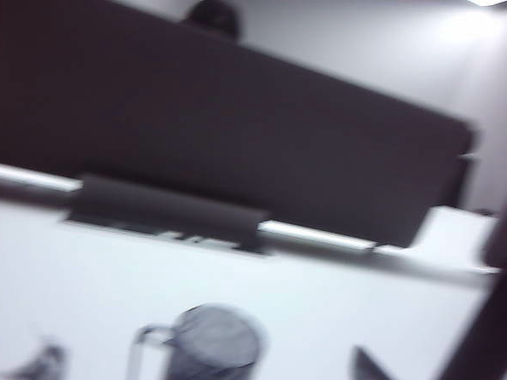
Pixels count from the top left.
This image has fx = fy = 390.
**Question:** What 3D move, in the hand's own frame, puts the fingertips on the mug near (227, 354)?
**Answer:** left: 0.3 centimetres, then down: 17.3 centimetres, then forward: 14.8 centimetres

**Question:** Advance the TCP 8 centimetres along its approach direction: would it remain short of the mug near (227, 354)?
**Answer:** yes

